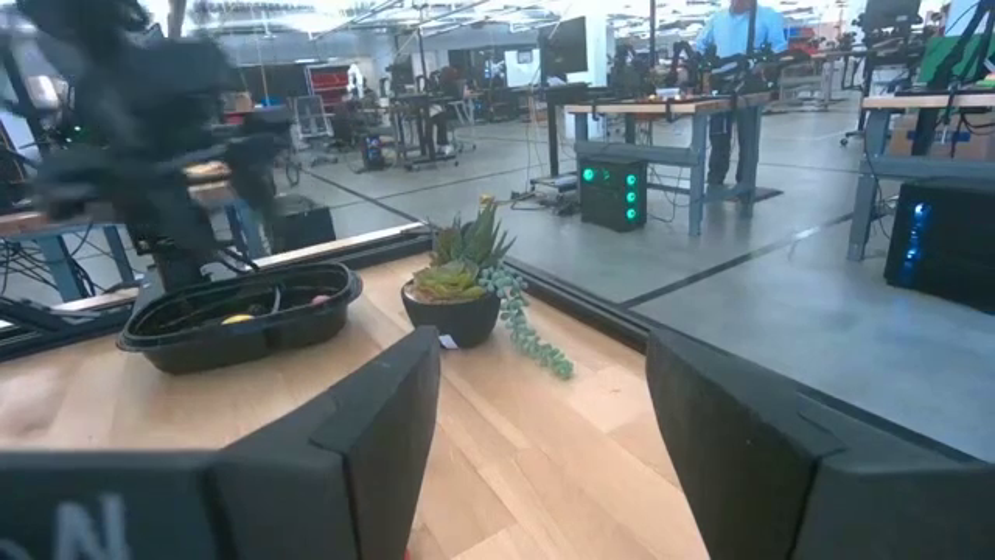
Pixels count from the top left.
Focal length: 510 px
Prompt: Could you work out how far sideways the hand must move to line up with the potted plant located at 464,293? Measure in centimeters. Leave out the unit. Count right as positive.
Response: -4.2

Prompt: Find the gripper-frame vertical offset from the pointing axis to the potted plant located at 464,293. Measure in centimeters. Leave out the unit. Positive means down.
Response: 12.6

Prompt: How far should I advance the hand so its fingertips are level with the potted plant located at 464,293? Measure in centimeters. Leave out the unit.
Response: 34.9

